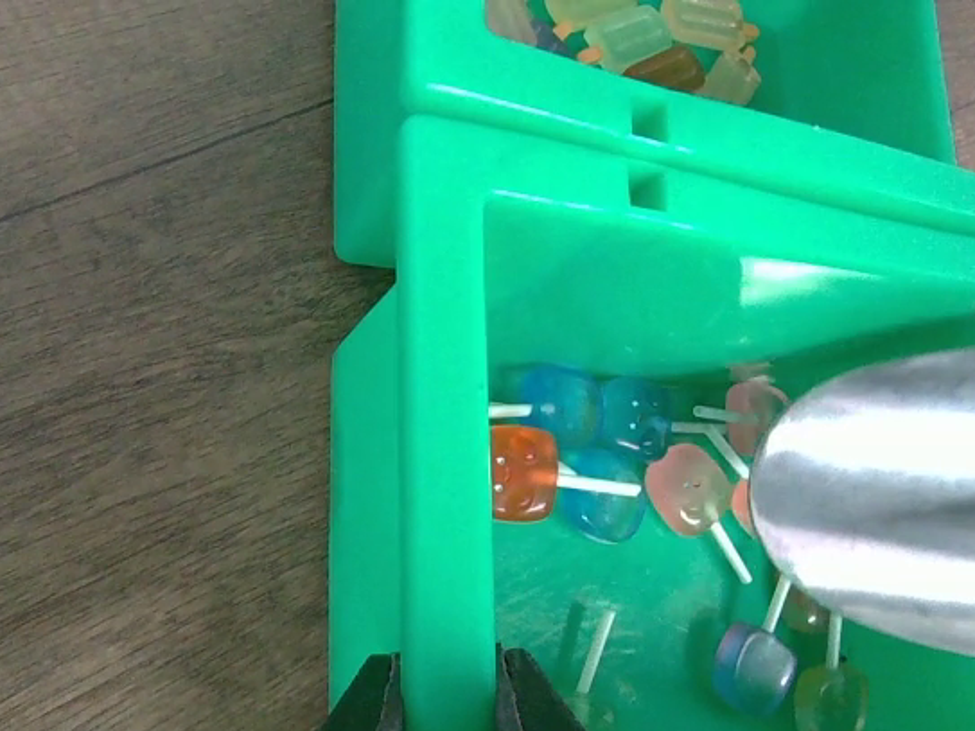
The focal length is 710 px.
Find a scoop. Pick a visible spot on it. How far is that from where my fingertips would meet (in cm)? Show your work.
Where the fingertips would meet: at (449, 693), depth ≈ 9.5 cm
Scoop: at (882, 476), depth ≈ 14.1 cm
Forward = object depth − fingertip depth = 14.1 − 9.5 = 4.6 cm
Right of the fingertips ≈ 8.8 cm
Down from the fingertips ≈ -2.7 cm
Total distance = √(forward² + right² + down²) = √(4.6² + 8.8² + (-2.7)²) = 10.3 cm
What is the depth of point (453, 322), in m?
0.089
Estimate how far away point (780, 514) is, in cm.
15.3
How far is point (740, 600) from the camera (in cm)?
18.9
